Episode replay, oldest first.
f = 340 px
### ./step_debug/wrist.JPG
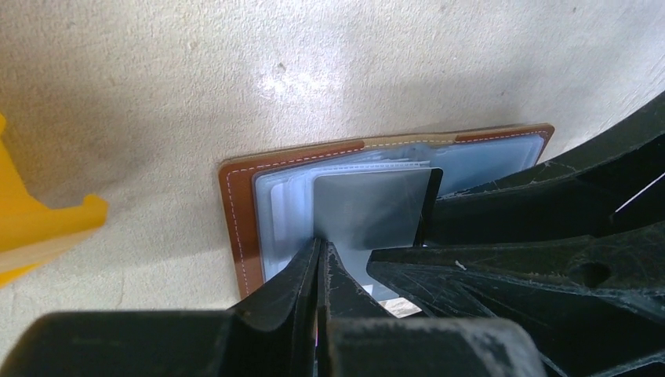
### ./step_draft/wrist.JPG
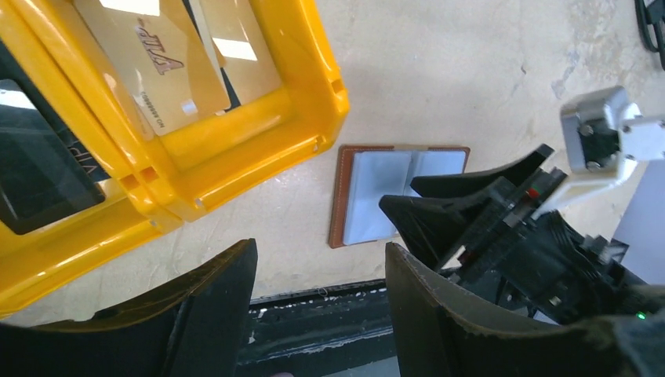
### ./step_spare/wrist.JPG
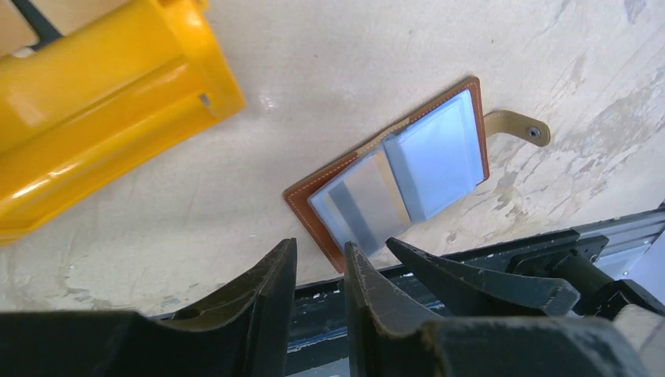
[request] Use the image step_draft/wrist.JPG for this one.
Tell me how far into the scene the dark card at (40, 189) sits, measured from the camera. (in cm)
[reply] Roughly 20.4 centimeters from the viewpoint.
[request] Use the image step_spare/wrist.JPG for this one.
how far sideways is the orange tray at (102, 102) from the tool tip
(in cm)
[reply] Roughly 10.0 centimeters to the left for the orange tray at (102, 102).
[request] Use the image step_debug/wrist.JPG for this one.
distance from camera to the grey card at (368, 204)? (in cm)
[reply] Around 14.9 centimeters.
